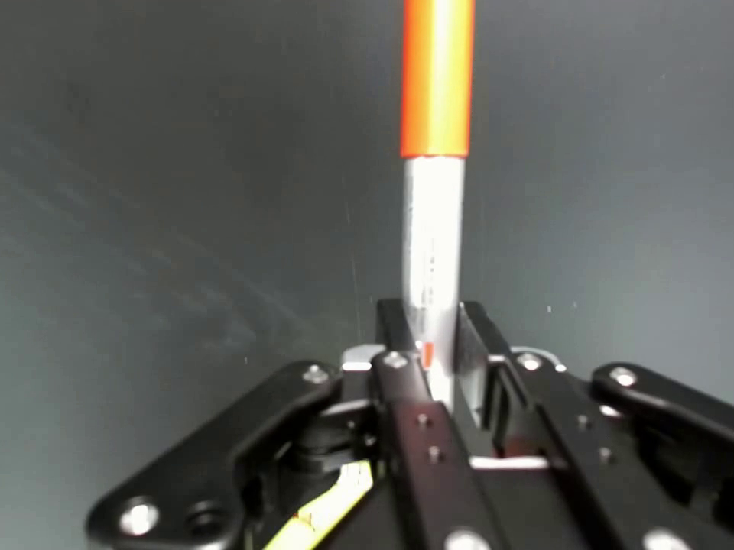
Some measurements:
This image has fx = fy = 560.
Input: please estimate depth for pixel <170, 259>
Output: ~0.290 m
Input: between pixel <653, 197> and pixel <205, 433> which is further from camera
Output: pixel <653, 197>
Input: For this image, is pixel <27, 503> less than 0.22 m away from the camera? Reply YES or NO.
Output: NO
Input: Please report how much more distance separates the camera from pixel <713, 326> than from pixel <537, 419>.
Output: ~0.203 m
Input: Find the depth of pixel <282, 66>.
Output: ~0.234 m
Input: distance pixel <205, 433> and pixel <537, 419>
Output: ~0.061 m
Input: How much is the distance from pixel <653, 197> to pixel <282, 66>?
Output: ~0.178 m
